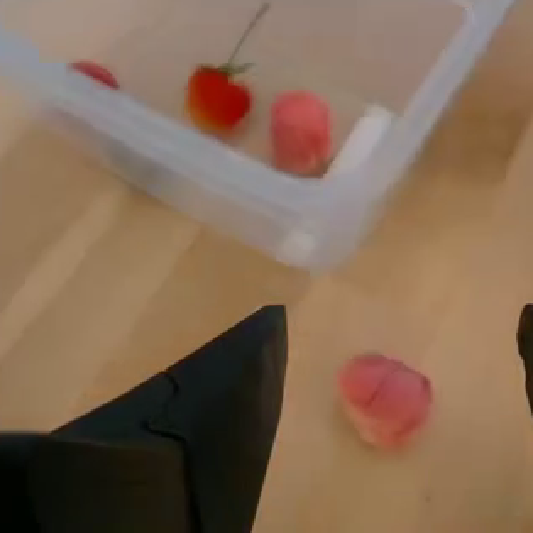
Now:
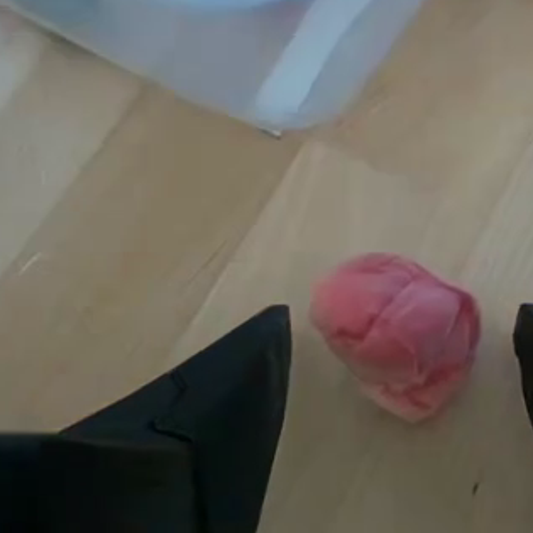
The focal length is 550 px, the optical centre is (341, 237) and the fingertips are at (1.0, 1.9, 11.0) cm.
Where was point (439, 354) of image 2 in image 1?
[410, 413]
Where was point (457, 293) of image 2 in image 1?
[421, 376]
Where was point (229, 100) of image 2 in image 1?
[264, 242]
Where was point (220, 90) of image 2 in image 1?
[258, 235]
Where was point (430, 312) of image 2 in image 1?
[406, 390]
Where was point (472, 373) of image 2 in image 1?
[428, 427]
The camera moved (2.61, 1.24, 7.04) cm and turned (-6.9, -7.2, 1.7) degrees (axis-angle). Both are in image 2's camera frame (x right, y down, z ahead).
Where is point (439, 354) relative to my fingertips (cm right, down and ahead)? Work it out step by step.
In image 1: (410, 413)
Lens distortion: small
Without the rotation = (410, 413) rotated by (6.9, 7.2, -1.7) degrees = (483, 343)
Shift in x = 483 - 439 = 44 px
Pixels from centre = 483 - 341 = 142 px
Depth = (focal length * move right - pixels from centre * move ahead) / shift = (550 * 2.61 - 142 * 7.04) / 44 = (1435.5 - 999.68) / 44 = 435.82 / 44 = 9.9 cm
Right of the camera = (x - centre x) * depth / focal length = (439 - 341) * 9.9 / 550 = 1.8 cm
Down from the camera = (y - centre y) * depth / focal length = (354 - 237) * 9.9 / 550 = 2.1 cm
Offset = (right, down, depth) - fingertips = (1.8, 2.1, 9.9) - (1.0, 1.9, 11.0) = (0.8, 0.2, -1.1) cm
Between the fingers? yes
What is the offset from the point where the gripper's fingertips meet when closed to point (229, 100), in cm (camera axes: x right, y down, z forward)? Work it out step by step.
In image 1: (264, 242)
Lens distortion: small
Without the rotation = (264, 242) rotated by (6.9, 7.2, -1.7) degrees = (333, 177)
Shift in x = 333 - 229 = 104 px
Pixels from centre = 333 - 341 = -8 px
Depth = (focal length * move right - pixels from centre * move ahead) / shift = (550 * 2.61 - (-8) * 7.04) / 104 = (1435.5 - (-56.32)) / 104 = 1491.82 / 104 = 14.3 cm
Right of the camera = (x - centre x) * depth / focal length = (229 - 341) * 14.3 / 550 = -2.9 cm
Down from the camera = (y - centre y) * depth / focal length = (100 - 237) * 14.3 / 550 = -3.6 cm
Offset = (right, down, depth) - fingertips = (-2.9, -3.6, 14.3) - (1.0, 1.9, 11.0) = (-3.9, -5.5, 3.3) cm
Between the fingers? no
